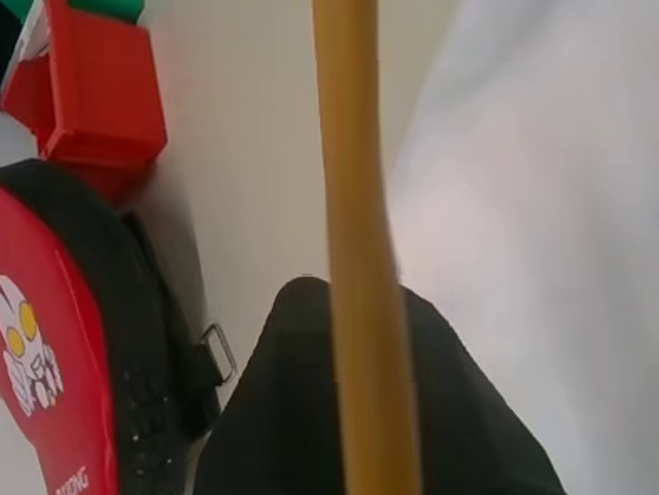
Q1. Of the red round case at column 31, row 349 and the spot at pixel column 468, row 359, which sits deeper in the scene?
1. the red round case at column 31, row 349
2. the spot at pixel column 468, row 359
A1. 1. the red round case at column 31, row 349

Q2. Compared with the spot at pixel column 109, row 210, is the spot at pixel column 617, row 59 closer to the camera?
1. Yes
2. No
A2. 1. Yes

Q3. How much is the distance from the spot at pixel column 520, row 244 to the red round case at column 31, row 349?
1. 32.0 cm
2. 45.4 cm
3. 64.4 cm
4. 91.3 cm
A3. 1. 32.0 cm

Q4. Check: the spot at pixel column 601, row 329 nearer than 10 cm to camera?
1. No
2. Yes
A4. 1. No

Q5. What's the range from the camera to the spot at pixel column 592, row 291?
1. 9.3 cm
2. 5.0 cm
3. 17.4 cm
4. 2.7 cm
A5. 3. 17.4 cm

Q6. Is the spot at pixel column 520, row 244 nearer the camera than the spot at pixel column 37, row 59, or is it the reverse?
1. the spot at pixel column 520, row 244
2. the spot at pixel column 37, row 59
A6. 1. the spot at pixel column 520, row 244

